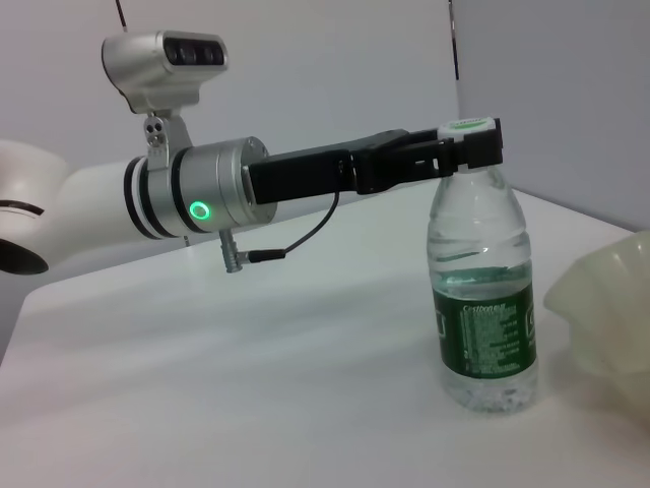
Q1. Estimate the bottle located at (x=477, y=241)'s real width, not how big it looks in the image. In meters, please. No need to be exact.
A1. about 0.06m

